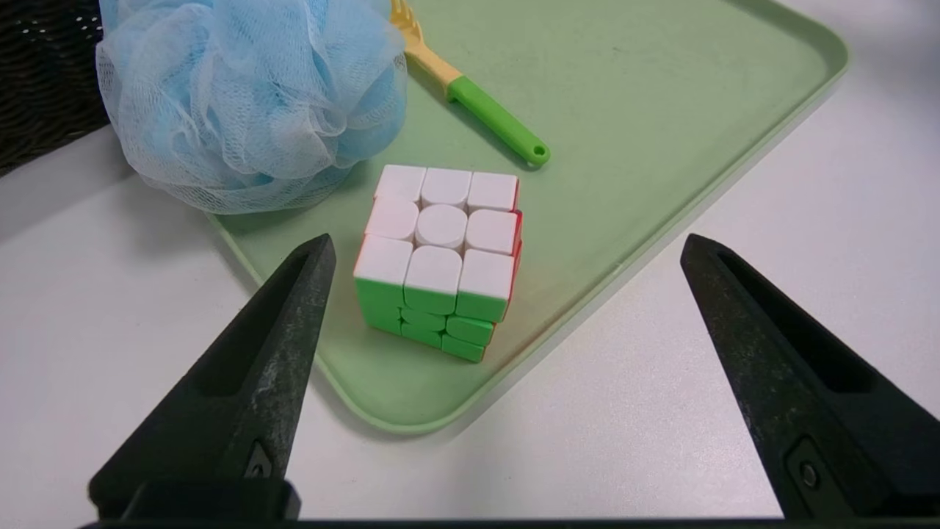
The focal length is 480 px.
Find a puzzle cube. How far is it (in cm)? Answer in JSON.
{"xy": [442, 241], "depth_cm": 17.4}
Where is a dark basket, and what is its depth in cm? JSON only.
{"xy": [50, 28], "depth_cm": 21.5}
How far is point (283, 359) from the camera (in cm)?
8.5
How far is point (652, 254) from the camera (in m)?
0.238
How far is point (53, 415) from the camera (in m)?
0.199
